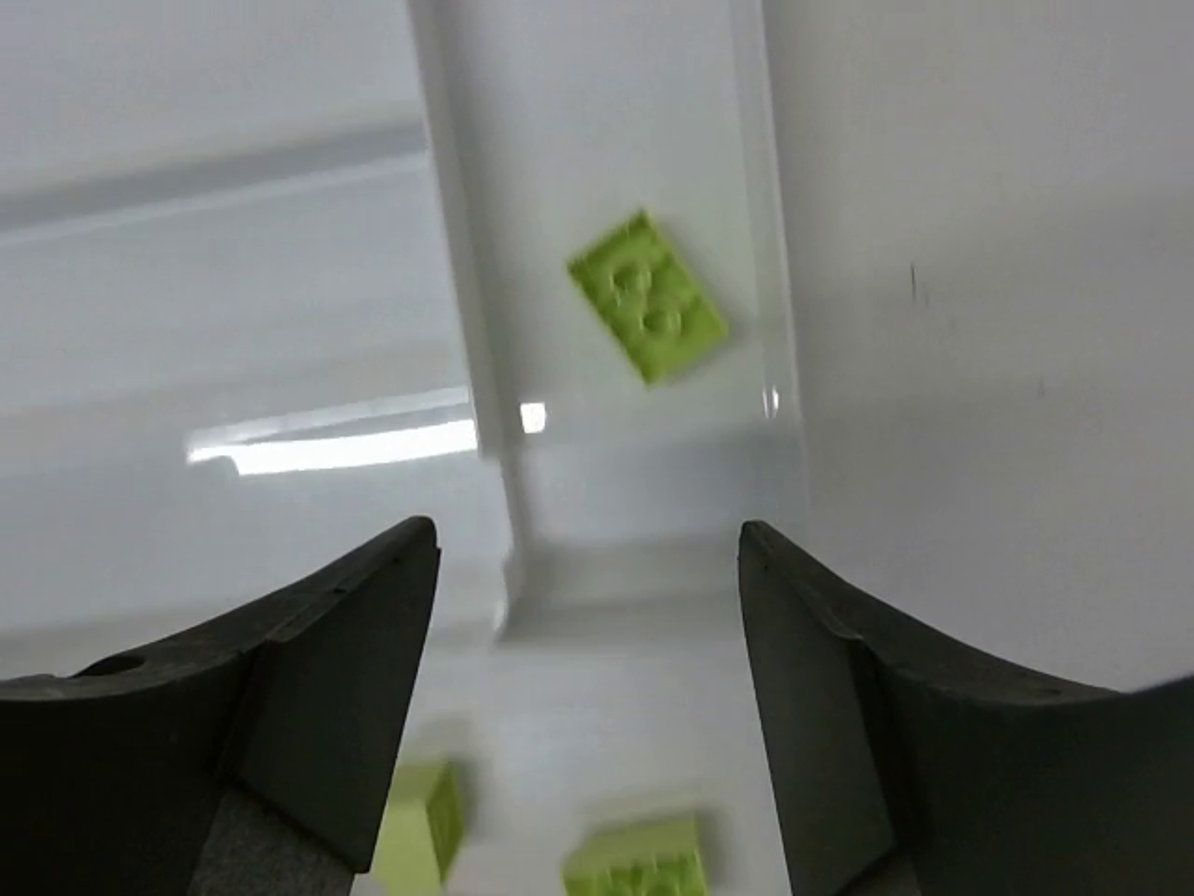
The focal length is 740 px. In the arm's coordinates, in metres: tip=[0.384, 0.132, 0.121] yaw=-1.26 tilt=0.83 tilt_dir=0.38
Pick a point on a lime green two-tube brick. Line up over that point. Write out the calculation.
Lime green two-tube brick: pixel (420, 835)
Where the gripper would land: (621, 486)
Gap right in the picture: about -0.063 m
Gap up in the picture: about -0.111 m
Picture right, in the arm's axes = (cos(yaw), sin(yaw)) = (cos(-1.26), sin(-1.26)) = (0.306, -0.952)
Picture up, in the arm's axes = (-sin(yaw), cos(yaw)) = (0.952, 0.306)
Move = gap right * picture right + gap up * picture up = -0.063 * (0.306, -0.952) + (-0.111) * (0.952, 0.306) = (-0.125, 0.026) m
Goal = tip + move = (0.384, 0.132) + (-0.125, 0.026) = (0.259, 0.158) m
Distance to move = sqrt((-0.125)^2 + 0.026^2) = 0.128 m
Lined up to begin with (within 0.02 m)? 0.128 >= 0.02, so no
